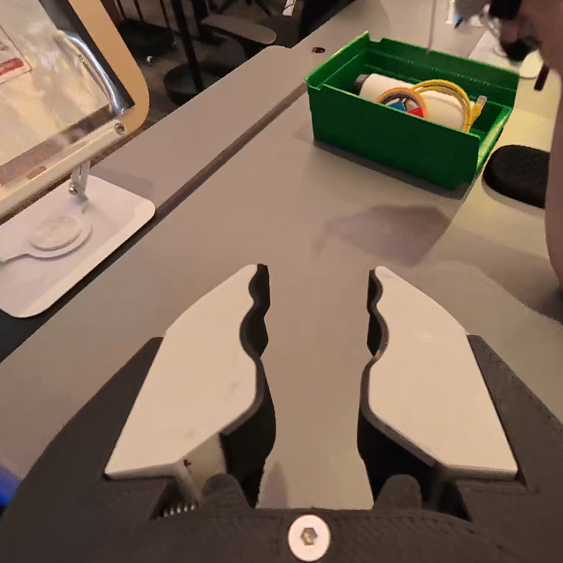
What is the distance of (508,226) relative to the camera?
1.583 feet

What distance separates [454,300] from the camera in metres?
0.418

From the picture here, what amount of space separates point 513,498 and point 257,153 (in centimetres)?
62.1

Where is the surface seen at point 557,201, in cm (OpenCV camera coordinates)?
(29.3, -8.4, 34.3)

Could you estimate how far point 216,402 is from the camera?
0.075 metres

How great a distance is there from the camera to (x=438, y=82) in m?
0.533

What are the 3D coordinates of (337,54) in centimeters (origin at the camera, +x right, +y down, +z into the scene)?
(9.9, -37.5, 59.2)

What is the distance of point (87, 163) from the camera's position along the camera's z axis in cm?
48.0

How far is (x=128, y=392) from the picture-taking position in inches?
3.10

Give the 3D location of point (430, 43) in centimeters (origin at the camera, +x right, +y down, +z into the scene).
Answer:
(39.3, -61.4, 89.6)

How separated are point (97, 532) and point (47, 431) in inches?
15.24

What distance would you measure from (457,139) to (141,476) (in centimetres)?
53.2

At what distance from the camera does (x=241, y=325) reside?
9.7 centimetres

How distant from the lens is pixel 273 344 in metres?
0.403

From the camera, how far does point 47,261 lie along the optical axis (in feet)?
1.626
